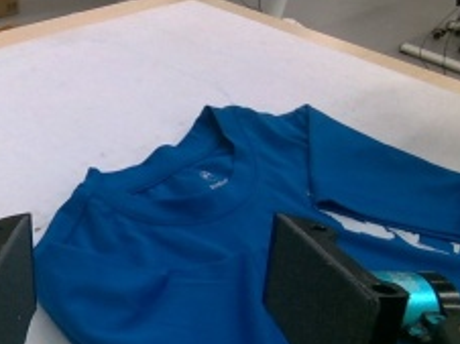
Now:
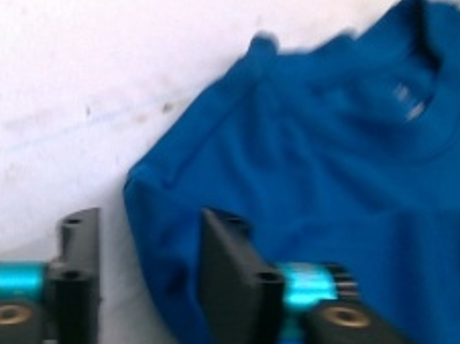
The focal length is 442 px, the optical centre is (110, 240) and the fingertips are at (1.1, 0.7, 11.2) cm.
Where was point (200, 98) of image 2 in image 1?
[55, 218]
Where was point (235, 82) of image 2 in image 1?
[75, 202]
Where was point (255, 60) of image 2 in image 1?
[86, 185]
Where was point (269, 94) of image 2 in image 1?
[99, 204]
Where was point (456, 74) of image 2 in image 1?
[247, 152]
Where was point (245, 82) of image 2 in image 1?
[81, 200]
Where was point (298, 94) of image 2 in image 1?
[122, 198]
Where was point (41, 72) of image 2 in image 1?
out of view
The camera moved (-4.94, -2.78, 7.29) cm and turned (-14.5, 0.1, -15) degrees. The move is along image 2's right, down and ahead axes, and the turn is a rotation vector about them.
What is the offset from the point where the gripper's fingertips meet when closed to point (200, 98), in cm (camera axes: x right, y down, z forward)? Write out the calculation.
Match in image 1: (55, 218)
Lens distortion: small
Corrected for the turn = (55, 218) rotated by (14.5, -0.1, 15) degrees = (75, 89)
Parallax in x = 75 - 200 = -125 px
Pixels from centre = 75 - 110 = -35 px
Depth = (focal length * move right - pixels from centre * move ahead) / parallax = (442 * (-4.94) - (-35) * 7.29) / (-125) = (-2183.48 - (-255.15)) / (-125) = -1928.33 / (-125) = 15.4 cm
Right of the camera = (x - centre x) * depth / focal length = (200 - 110) * 15.4 / 442 = 3.1 cm
Down from the camera = (y - centre y) * depth / focal length = (98 - 240) * 15.4 / 442 = -4.9 cm
Offset = (right, down, depth) - fingertips = (3.1, -4.9, 15.4) - (1.1, 0.7, 11.2) = (2.0, -5.6, 4.2) cm
If I closed now, would that point be between the fingertips? no
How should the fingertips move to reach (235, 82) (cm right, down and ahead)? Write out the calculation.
Match in image 1: (75, 202)
Lens distortion: small
Corrected for the turn = (75, 202) rotated by (14.5, -0.1, 15) degrees = (99, 77)
Parallax in x = 99 - 235 = -136 px
Pixels from centre = 99 - 110 = -11 px
Depth = (focal length * move right - pixels from centre * move ahead) / parallax = (442 * (-4.94) - (-11) * 7.29) / (-136) = (-2183.48 - (-80.19)) / (-136) = -2103.29 / (-136) = 15.5 cm
Right of the camera = (x - centre x) * depth / focal length = (235 - 110) * 15.5 / 442 = 4.4 cm
Down from the camera = (y - centre y) * depth / focal length = (82 - 240) * 15.5 / 442 = -5.5 cm
Offset = (right, down, depth) - fingertips = (4.4, -5.5, 15.5) - (1.1, 0.7, 11.2) = (3.3, -6.2, 4.3) cm
If I closed now, would that point be between the fingertips? no
